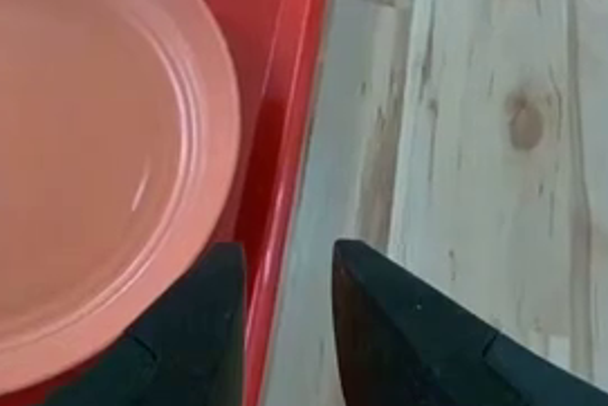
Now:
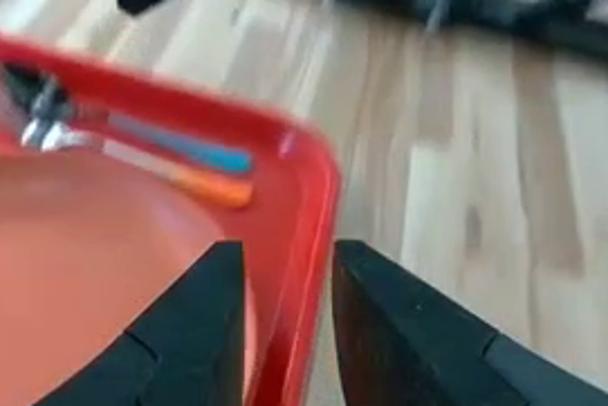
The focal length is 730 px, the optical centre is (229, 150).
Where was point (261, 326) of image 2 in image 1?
[247, 89]
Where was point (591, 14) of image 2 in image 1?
out of view
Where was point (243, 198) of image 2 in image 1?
out of view
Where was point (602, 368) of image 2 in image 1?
out of view
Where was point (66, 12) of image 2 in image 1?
out of view
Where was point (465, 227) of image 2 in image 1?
out of view
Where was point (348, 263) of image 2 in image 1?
on the gripper
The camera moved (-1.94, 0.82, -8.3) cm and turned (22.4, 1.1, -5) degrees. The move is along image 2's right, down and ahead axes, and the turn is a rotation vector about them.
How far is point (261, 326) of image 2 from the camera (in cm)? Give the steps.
Same point in image 1: (247, 89)
Lens distortion: small
Without the rotation = (247, 89) rotated by (-22.4, -1.1, 5) degrees = (226, 383)
Shift in y = 383 - 326 = 57 px
Pixels from centre = 383 - 150 = 233 px
Depth = (focal length * move down - pixels from centre * move ahead) / shift = (730 * 0.82 - 233 * (-8.3)) / 57 = (598.6 - (-1933.9)) / 57 = 2532.5 / 57 = 44.4 cm
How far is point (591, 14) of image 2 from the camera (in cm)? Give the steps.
Same point in image 1: out of view, so can't triangulate
Depth by eye: about 77.5 cm
